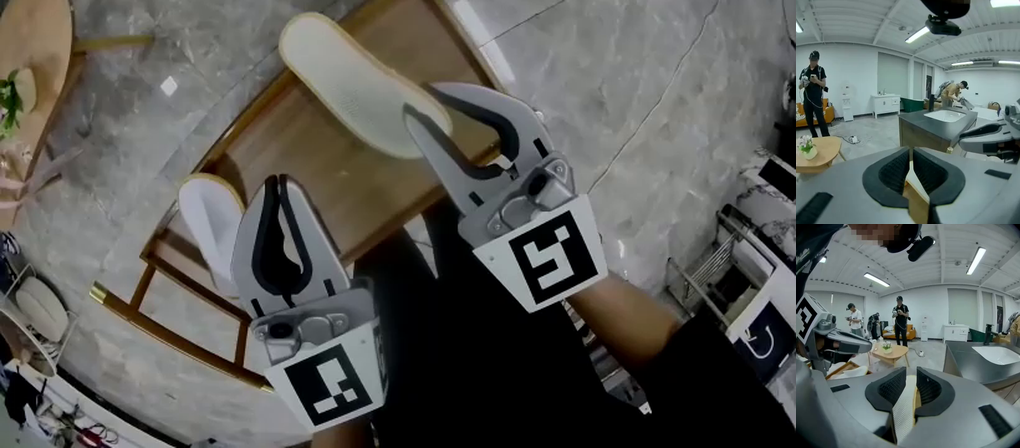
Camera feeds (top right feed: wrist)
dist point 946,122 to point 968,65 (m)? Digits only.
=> 4.990
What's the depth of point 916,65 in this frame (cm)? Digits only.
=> 377.2
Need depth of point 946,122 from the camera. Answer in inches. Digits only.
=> 20.8
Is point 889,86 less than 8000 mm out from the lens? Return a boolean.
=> true
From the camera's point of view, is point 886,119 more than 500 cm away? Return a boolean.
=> false
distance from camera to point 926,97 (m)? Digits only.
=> 4.680
